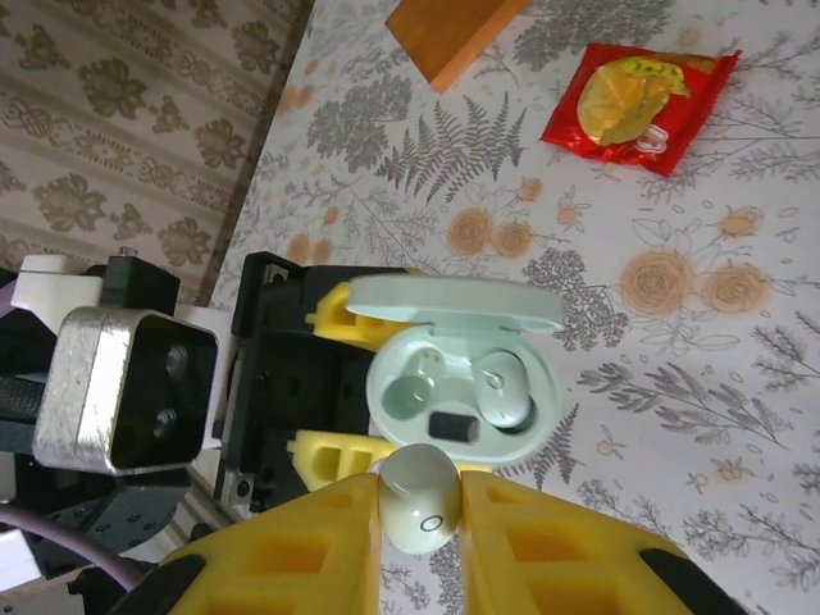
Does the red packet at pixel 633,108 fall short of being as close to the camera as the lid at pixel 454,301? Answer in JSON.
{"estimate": "yes"}

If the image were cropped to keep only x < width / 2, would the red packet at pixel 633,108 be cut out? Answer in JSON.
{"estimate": "yes"}

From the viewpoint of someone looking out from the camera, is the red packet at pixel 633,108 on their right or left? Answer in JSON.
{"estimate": "right"}

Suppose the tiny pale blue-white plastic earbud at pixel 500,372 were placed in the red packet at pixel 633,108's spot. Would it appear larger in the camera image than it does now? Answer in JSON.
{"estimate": "no"}

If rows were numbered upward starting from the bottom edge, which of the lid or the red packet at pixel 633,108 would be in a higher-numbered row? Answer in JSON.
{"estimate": "the red packet"}

